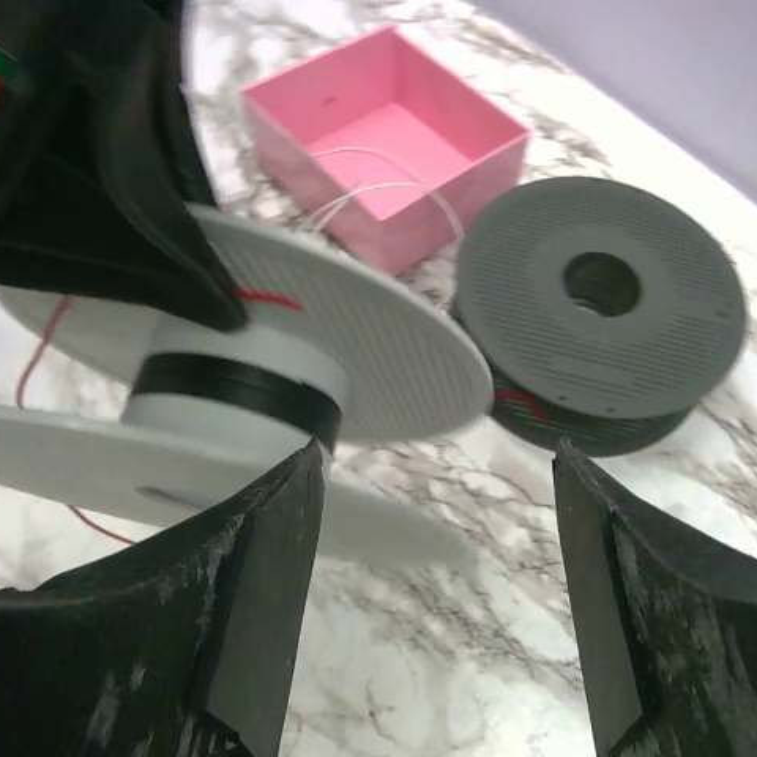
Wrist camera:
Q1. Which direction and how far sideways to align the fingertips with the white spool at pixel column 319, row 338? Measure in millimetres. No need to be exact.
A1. The left/right gap between the gripper fingers and the white spool at pixel column 319, row 338 measures 45 millimeters to the left.

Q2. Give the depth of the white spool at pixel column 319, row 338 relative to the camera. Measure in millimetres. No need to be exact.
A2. The camera is separated from the white spool at pixel column 319, row 338 by 221 millimeters.

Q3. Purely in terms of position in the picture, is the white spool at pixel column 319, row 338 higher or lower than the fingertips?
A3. The white spool at pixel column 319, row 338 is higher in the picture.

